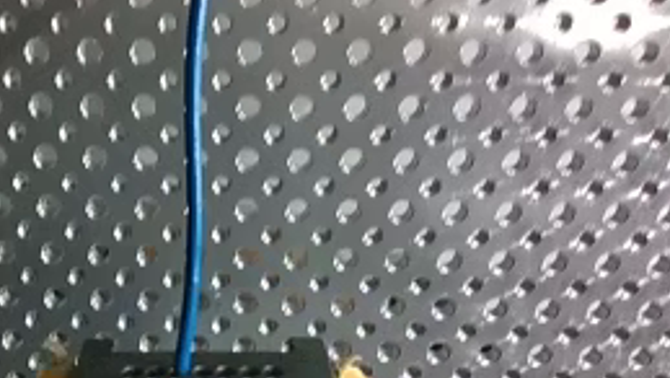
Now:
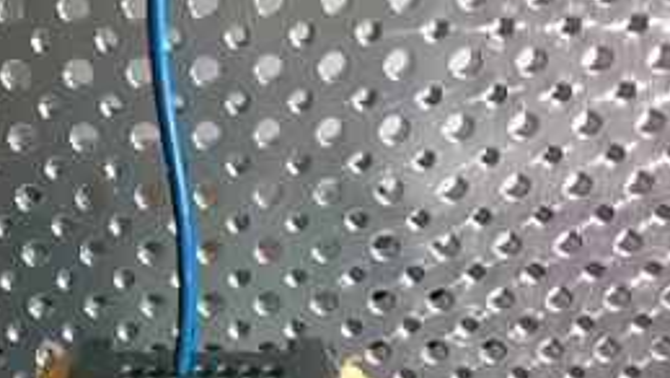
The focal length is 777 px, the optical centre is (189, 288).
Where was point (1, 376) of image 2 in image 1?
out of view
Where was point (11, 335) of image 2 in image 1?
out of view
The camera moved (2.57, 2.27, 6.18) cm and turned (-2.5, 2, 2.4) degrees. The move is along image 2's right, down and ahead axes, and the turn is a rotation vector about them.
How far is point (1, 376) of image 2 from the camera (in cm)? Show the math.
Match in image 1: out of view, so can't triangulate
Depth by eye ~ 28.8 cm
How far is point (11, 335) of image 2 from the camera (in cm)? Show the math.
Match in image 1: out of view, so can't triangulate
Depth by eye ~ 28.3 cm
